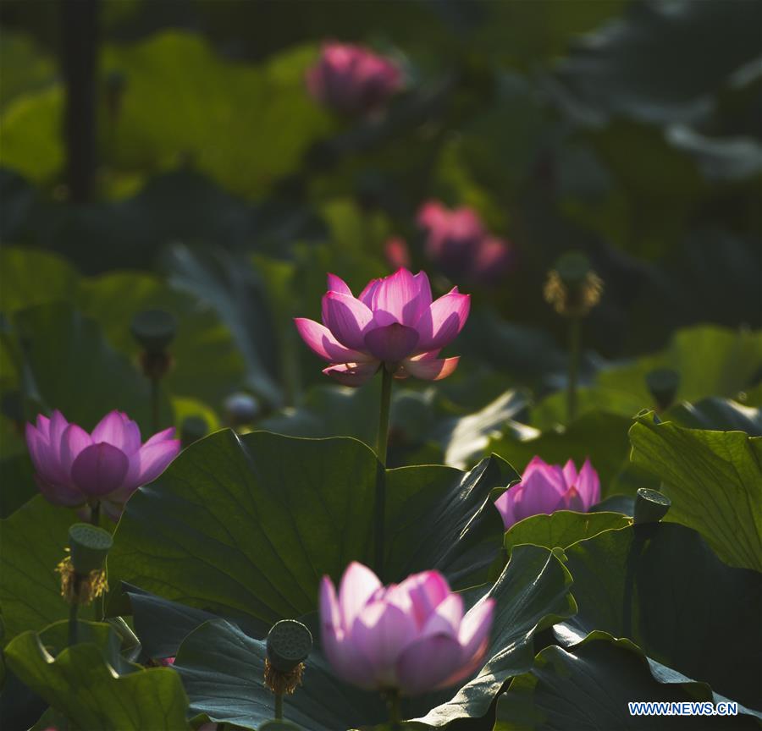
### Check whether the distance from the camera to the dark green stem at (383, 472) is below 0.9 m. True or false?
False.

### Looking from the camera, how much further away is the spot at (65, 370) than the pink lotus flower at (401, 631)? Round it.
1.0 m.

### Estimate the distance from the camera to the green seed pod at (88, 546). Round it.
1.7 m.

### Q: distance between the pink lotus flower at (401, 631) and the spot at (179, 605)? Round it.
0.4 m.

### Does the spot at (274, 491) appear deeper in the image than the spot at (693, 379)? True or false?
False.

